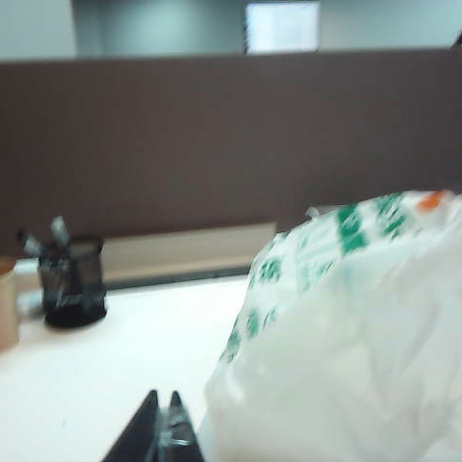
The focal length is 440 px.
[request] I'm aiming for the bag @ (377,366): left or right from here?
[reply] right
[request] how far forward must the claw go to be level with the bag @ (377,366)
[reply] 15.8 centimetres
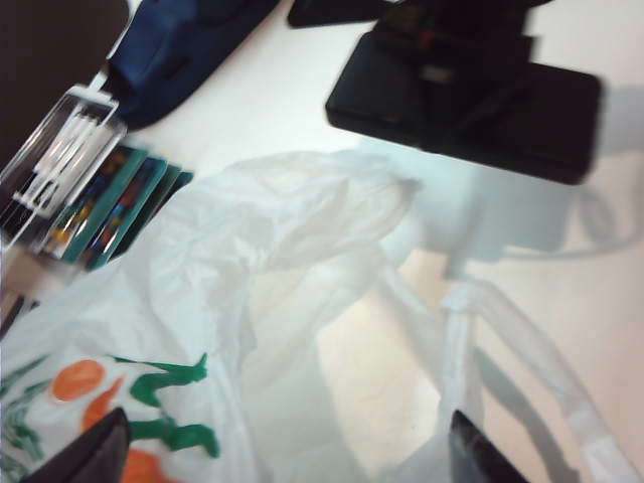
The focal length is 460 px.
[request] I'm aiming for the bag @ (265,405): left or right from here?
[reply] left
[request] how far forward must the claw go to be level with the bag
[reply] 16.7 centimetres
